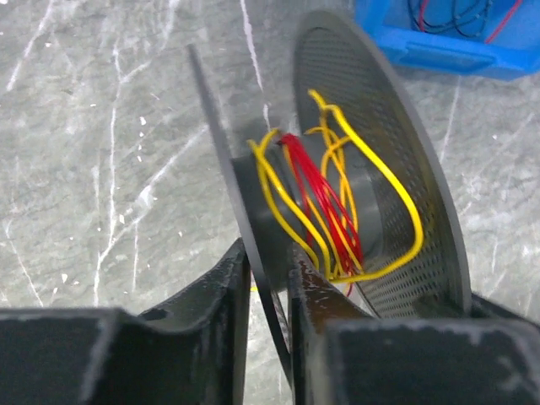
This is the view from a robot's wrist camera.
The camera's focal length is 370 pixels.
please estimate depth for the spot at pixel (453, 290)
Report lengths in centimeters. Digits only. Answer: 13.0
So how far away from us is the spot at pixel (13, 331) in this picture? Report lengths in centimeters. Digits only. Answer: 3.4
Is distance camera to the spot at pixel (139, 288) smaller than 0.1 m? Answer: no
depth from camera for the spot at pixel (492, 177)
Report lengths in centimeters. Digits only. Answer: 33.9
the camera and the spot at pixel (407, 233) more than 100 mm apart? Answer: yes
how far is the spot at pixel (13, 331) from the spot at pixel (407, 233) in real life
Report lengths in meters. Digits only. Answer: 0.141
